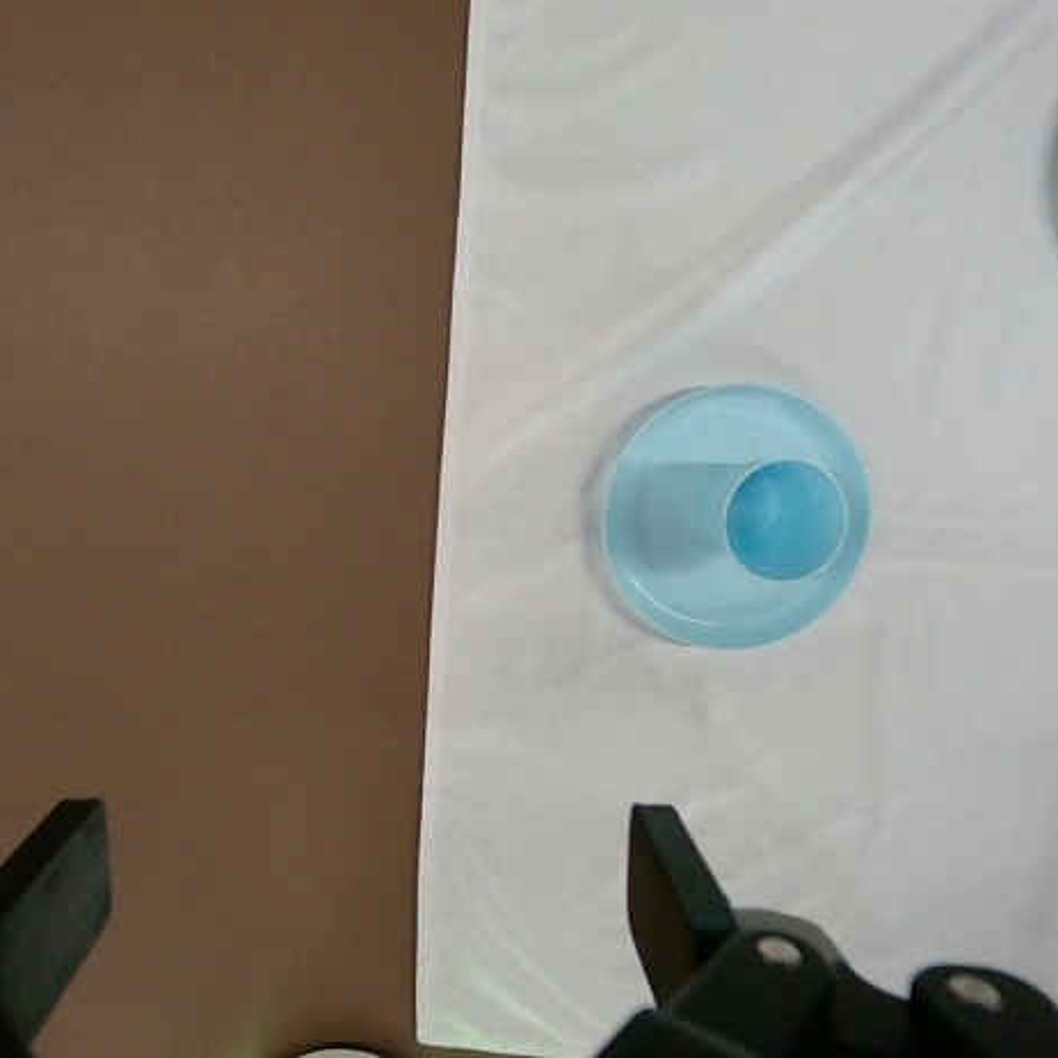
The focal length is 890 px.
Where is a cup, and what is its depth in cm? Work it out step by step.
Location: (787, 524)
Edges: (647, 521), (848, 521)
Size in the image = 848 - 647 = 201 px
Actual size ≈ 12.9 cm
Distance = focal length * actual size / size in the image = 890 * 12.9 / 201 = 57.1 cm
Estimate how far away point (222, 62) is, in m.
0.582
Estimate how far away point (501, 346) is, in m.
0.607
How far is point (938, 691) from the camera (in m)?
0.642
